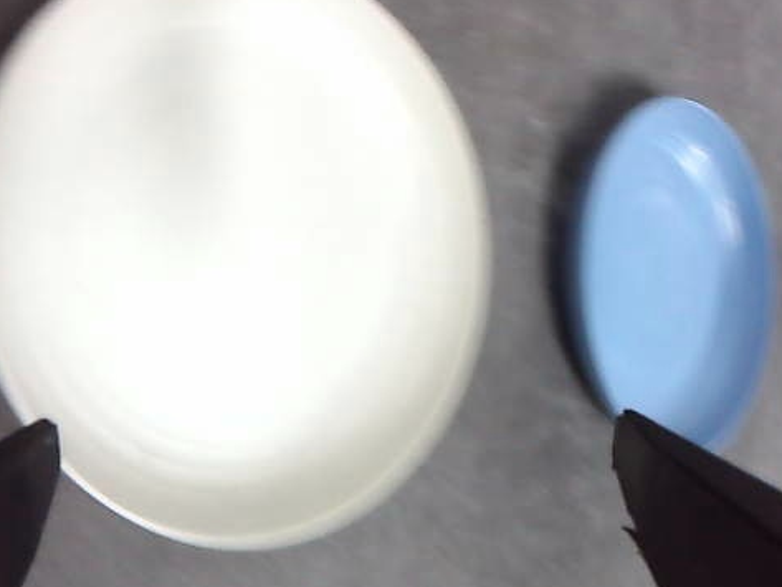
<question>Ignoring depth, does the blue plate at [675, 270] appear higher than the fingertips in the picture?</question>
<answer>yes</answer>
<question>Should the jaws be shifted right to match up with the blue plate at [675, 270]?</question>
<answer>yes</answer>
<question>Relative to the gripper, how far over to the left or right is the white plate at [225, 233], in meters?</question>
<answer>0.043 m left</answer>
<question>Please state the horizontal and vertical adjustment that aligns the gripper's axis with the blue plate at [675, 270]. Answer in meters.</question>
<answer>0.197 m right, 0.093 m down</answer>
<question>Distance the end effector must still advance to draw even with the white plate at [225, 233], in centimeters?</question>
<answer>15.3 cm</answer>
